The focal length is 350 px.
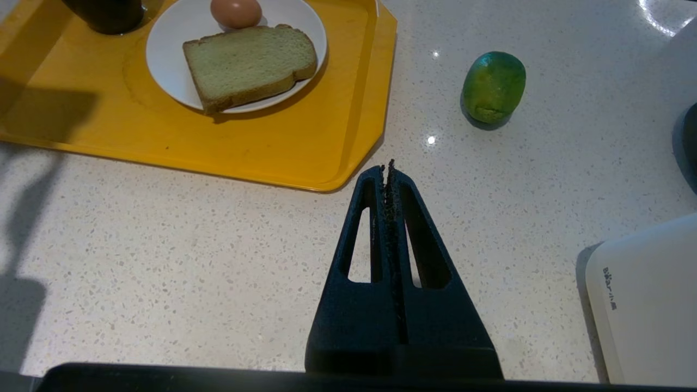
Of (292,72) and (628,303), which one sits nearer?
(628,303)

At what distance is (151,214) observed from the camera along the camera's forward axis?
31.5 centimetres

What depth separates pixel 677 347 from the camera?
0.219m

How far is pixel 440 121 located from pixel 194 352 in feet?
1.040

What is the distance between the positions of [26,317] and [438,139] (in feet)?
1.294

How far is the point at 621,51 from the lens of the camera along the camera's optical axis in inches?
17.28

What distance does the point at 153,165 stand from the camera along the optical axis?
0.335 m

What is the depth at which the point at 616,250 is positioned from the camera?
0.266 m

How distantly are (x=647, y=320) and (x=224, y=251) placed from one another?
12.73 inches

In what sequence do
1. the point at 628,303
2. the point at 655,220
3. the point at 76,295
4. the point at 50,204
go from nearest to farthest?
the point at 628,303 → the point at 76,295 → the point at 50,204 → the point at 655,220

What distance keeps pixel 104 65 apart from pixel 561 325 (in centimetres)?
52.6

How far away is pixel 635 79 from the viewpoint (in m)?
0.420

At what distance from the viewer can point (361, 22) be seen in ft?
1.403

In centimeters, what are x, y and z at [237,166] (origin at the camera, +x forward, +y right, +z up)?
(33.9, -10.9, 2.9)

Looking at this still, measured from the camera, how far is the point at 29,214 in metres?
0.310

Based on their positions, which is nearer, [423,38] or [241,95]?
[241,95]

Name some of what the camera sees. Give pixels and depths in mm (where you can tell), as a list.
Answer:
- white appliance [648,305]: 237 mm
- pinkish egg [236,12]
- lime [494,86]: 333 mm

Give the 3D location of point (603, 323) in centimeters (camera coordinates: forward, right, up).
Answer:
(27.2, 19.8, -9.9)
